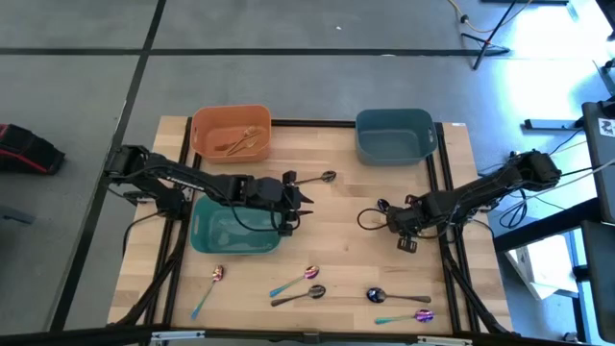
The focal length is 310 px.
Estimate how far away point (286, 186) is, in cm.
79.1
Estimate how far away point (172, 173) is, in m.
0.694
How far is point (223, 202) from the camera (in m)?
0.757
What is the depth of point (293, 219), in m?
0.840
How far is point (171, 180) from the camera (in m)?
0.705
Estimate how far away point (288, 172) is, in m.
0.859
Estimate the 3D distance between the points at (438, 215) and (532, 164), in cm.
23.9
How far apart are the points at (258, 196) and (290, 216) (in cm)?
14.1
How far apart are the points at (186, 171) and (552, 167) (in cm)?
84.1
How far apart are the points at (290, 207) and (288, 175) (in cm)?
11.3
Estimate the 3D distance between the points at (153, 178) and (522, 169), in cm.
86.7
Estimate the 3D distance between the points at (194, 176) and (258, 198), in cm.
15.8
